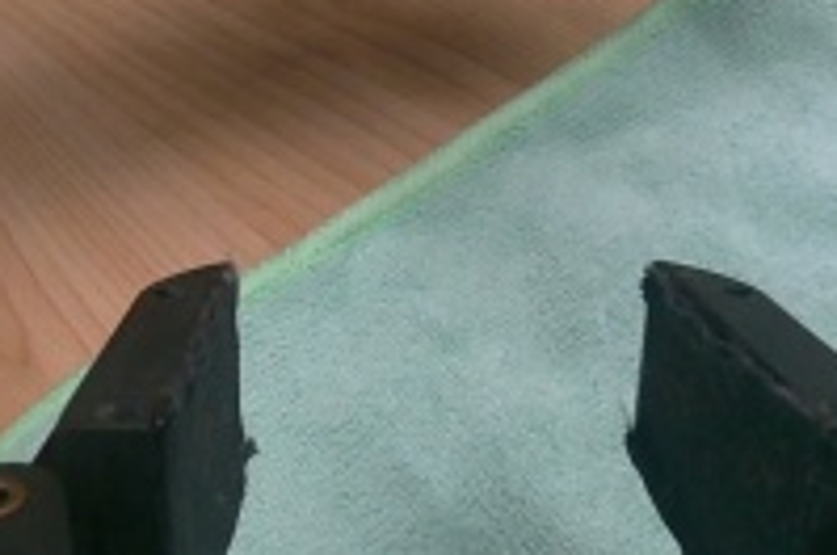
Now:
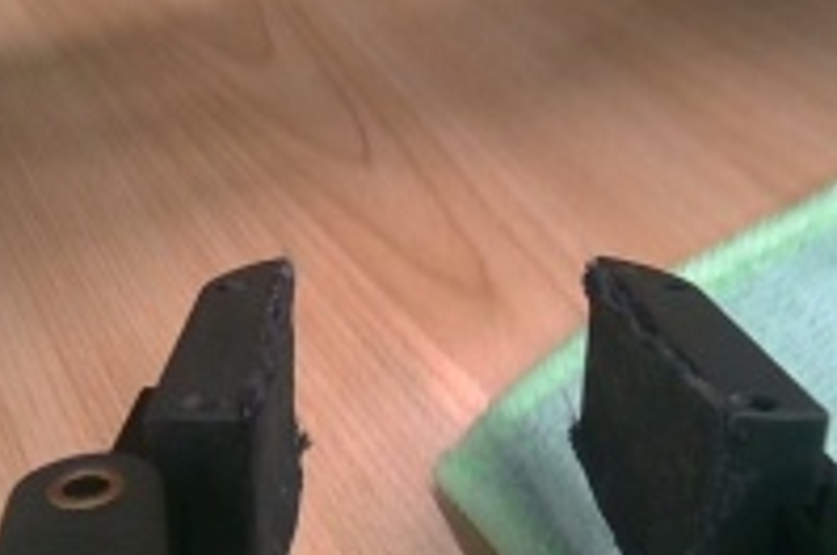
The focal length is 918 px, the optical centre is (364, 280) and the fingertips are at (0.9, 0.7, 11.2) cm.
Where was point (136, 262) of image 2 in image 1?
out of view
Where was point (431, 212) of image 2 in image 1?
out of view
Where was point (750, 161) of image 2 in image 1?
[267, 225]
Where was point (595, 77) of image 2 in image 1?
[154, 163]
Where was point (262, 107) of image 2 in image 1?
out of view
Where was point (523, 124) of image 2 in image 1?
[85, 209]
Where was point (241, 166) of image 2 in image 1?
out of view
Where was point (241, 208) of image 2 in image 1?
out of view
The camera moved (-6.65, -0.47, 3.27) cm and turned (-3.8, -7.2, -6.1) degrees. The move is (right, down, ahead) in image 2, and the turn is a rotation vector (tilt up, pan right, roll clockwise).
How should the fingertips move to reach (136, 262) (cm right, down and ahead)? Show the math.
Match in image 1: out of view, so can't triangulate
Depth ≈ 16.9 cm
Right of the camera = (x - centre x) * depth / focal length = (136 - 364) * 16.9 / 918 = -4.2 cm
Down from the camera = (y - centre y) * depth / focal length = (262 - 280) * 16.9 / 918 = -0.3 cm
From the fingertips = (right, down, depth) - fingertips = (-4.2, -0.3, 16.9) - (0.9, 0.7, 11.2) = (-5.1, -1.0, 5.7) cm
Between the fingers? no
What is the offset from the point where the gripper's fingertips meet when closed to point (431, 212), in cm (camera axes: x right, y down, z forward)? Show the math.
Match in image 1: out of view, so can't triangulate
Depth ≈ 16.9 cm
Right of the camera = (x - centre x) * depth / focal length = (431 - 364) * 16.9 / 918 = 1.2 cm
Down from the camera = (y - centre y) * depth / focal length = (212 - 280) * 16.9 / 918 = -1.3 cm
From the fingertips = (right, down, depth) - fingertips = (1.2, -1.3, 16.9) - (0.9, 0.7, 11.2) = (0.3, -2.0, 5.7) cm
Between the fingers? no
